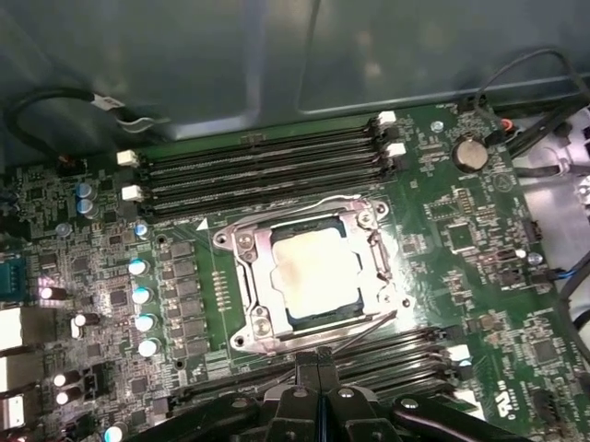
<question>Do you think pixel (76, 138) or pixel (306, 117) is closer to the camera? Answer in a sentence.</question>
<answer>Looking at pixel (76, 138) and pixel (306, 117), what sits nearer the lens is pixel (76, 138).</answer>
<question>Compute the depth of pixel (175, 155) in camera coordinates. Answer in a sentence.</question>
<answer>The camera sees pixel (175, 155) at a depth of 21.0 cm.</answer>
<question>What's the spatial distance between pixel (334, 69) and pixel (306, 117)? Answer in a sentence.</question>
<answer>The Euclidean distance from pixel (334, 69) to pixel (306, 117) measures 4.3 cm.</answer>
<question>Report the depth value at pixel (57, 184). Answer in a sentence.</question>
<answer>From the viewpoint of this photo, pixel (57, 184) is 20.1 cm away.</answer>
<question>Check if pixel (334, 69) is closer to camera than pixel (328, 182). True or false?</question>
<answer>true</answer>
<question>Tell me the distance from the viewpoint to pixel (173, 142). Answer in a sentence.</question>
<answer>Pixel (173, 142) is at a depth of 21.4 cm.</answer>
